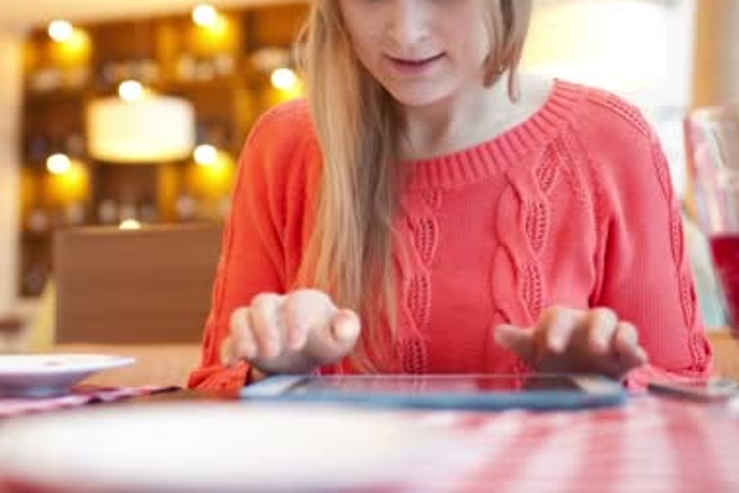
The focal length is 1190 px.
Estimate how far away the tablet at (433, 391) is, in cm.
72.6
